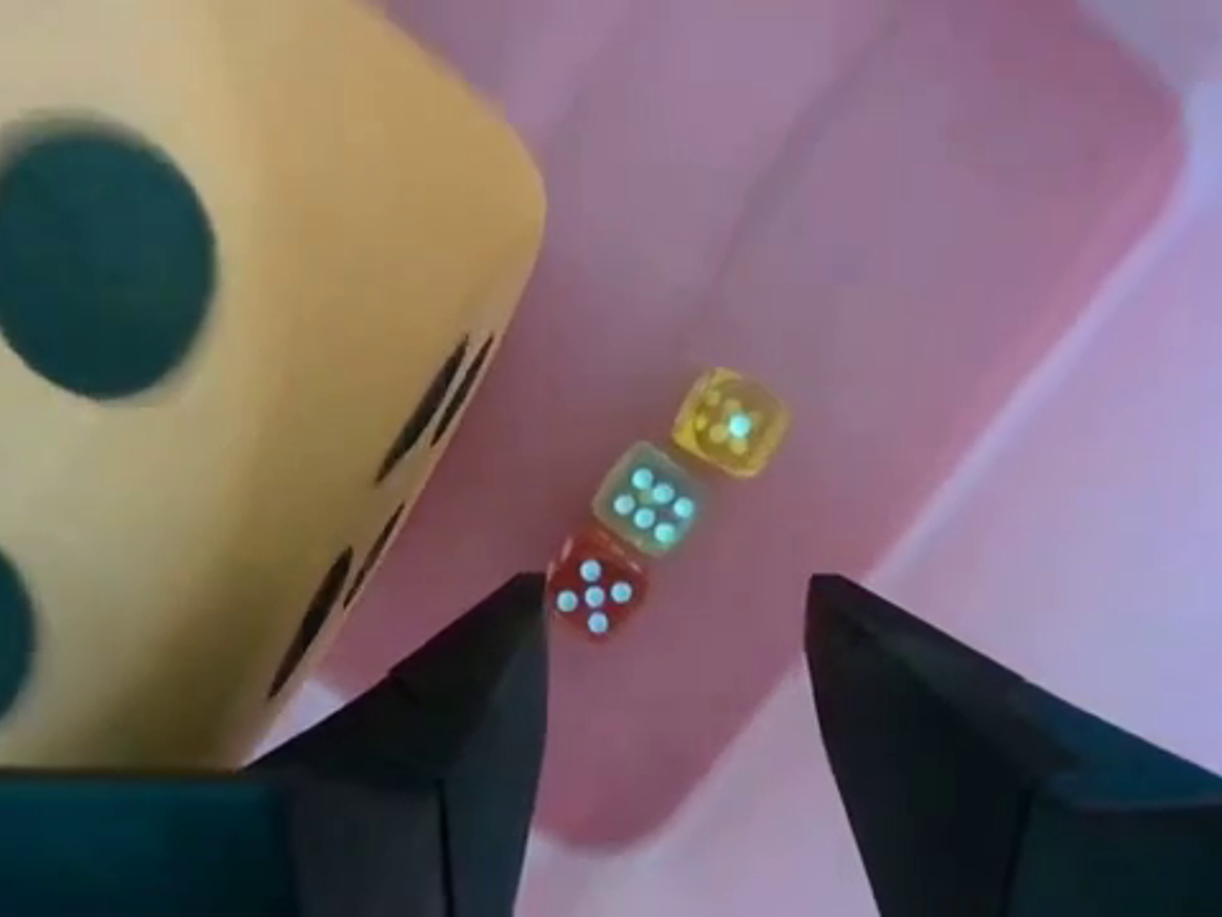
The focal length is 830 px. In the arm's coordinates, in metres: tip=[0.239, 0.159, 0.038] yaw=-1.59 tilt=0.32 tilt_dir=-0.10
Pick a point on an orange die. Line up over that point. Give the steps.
Orange die: at (80, 383)
Spot straight below the gripper: (649, 571)
Error right in the image ≈ -0.049 m
Error up in the image ≈ 0.026 m
Image right, in the arm's axes = (cos(yaw), sin(yaw)) = (cos(-1.59), sin(-1.59)) = (-0.019, -1.000)
Image up, in the arm's axes = (-sin(yaw), cos(yaw)) = (1.000, -0.019)
Move = error right × image right + error up × image up = -0.049 × (-0.019, -1.000) + 0.026 × (1.000, -0.019) = (0.027, 0.049) m
Goal = tip + move = (0.239, 0.159) + (0.027, 0.049) = (0.266, 0.208) m
Length of the move = √(0.027² + 0.049²) = 0.056 m
Lined up already (within 0.02 m)? 0.056 ≥ 0.02, so no
